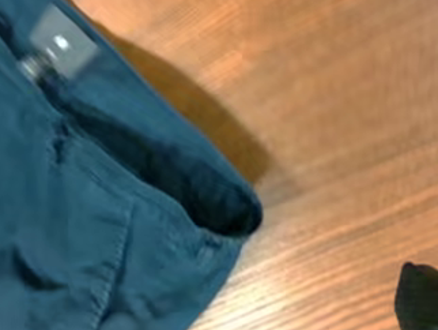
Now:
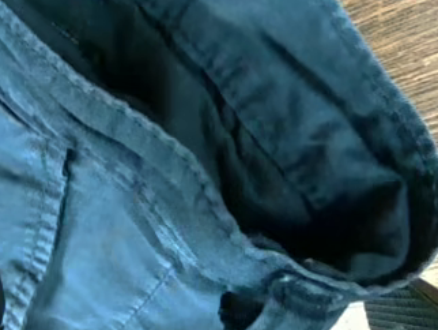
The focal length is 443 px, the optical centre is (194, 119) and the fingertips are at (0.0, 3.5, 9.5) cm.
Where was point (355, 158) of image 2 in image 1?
[235, 201]
